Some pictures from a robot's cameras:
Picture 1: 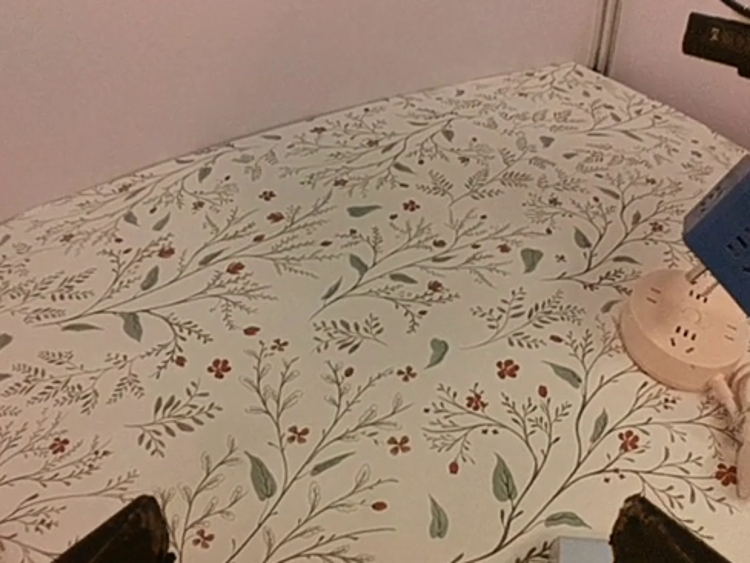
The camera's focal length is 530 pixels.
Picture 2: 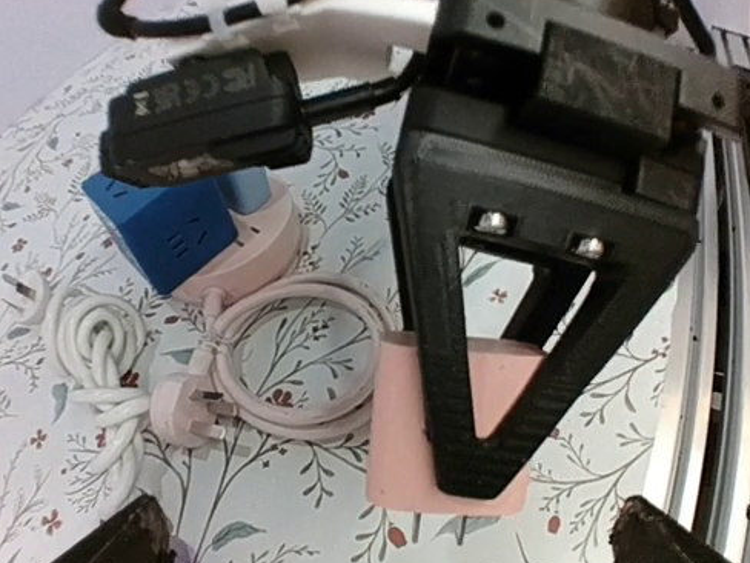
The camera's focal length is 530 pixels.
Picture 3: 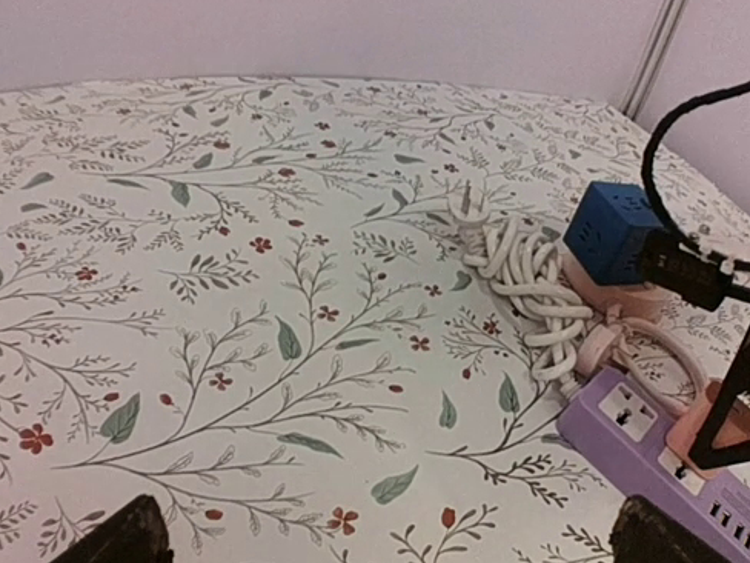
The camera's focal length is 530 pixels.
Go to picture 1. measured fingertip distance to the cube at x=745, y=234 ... 23 cm
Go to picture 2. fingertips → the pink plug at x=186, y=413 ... 17 cm
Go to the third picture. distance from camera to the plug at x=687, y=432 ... 26 cm
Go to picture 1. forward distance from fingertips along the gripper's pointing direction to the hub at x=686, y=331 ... 22 cm
